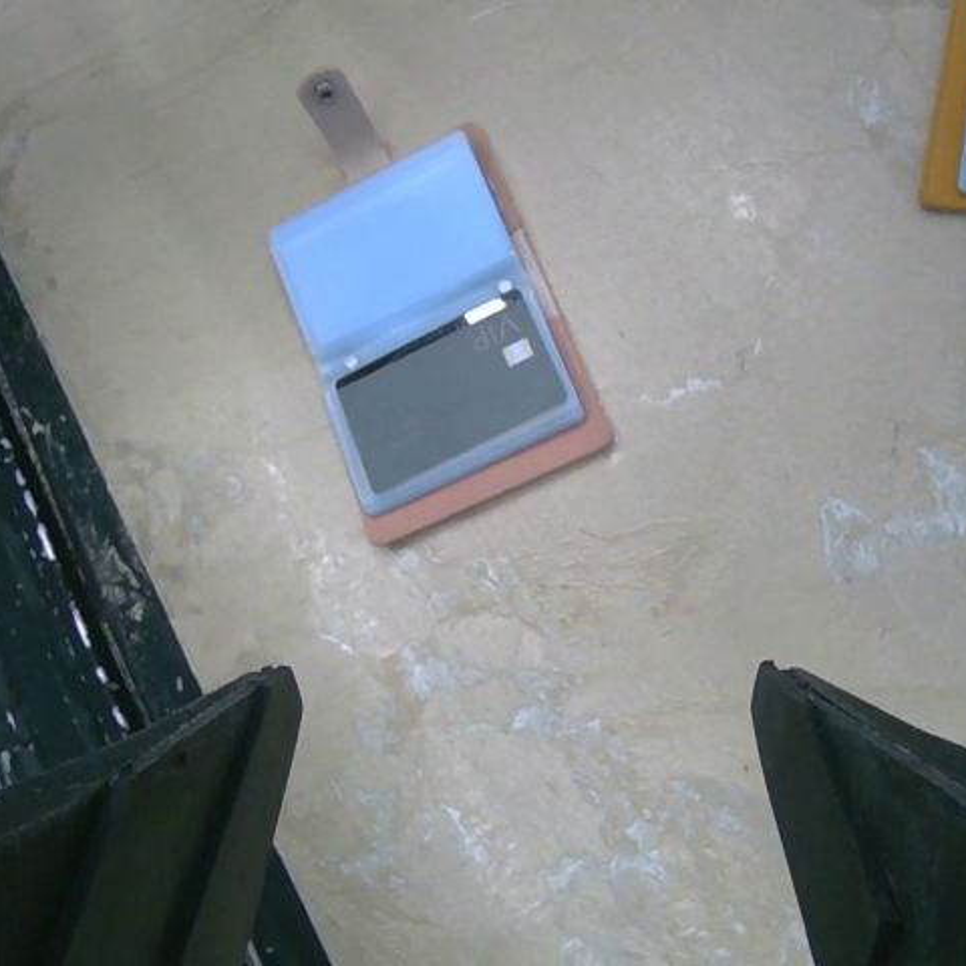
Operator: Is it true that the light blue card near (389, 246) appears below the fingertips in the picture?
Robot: no
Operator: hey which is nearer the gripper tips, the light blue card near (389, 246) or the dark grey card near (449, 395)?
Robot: the dark grey card
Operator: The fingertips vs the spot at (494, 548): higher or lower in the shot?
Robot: lower
